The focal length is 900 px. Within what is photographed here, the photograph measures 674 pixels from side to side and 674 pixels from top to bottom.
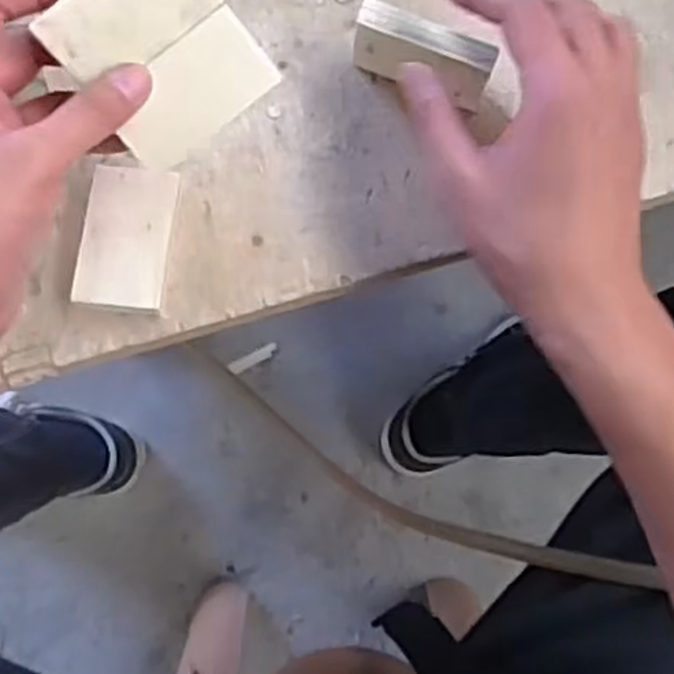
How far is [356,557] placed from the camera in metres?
1.21

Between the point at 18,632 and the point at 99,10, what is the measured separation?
101.6 cm

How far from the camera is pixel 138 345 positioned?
47.3cm

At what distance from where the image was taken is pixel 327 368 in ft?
4.05

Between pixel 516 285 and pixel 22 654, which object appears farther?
pixel 22 654

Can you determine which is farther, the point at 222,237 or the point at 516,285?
the point at 222,237

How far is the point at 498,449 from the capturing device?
3.450ft

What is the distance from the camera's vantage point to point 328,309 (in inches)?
48.27

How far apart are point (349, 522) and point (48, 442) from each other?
402 mm

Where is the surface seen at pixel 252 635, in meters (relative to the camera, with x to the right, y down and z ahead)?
(-0.098, 0.336, 1.081)

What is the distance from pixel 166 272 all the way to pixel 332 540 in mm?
804

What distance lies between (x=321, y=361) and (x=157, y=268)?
0.79 m

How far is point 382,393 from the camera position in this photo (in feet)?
4.03

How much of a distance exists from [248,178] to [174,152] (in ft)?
0.27

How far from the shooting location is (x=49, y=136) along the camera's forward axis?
1.159 feet

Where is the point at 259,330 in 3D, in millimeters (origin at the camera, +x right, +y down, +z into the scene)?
(-110, -12, 1271)

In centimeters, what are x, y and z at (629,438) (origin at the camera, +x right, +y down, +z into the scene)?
(12.1, 4.0, 38.1)

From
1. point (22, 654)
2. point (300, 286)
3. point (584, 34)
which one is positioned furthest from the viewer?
point (22, 654)

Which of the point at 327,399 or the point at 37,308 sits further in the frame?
the point at 327,399

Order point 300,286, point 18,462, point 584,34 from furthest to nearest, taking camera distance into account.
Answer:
point 18,462
point 300,286
point 584,34

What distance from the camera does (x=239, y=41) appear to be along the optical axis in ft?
1.27

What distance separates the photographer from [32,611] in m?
1.21

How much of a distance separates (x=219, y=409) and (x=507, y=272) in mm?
886
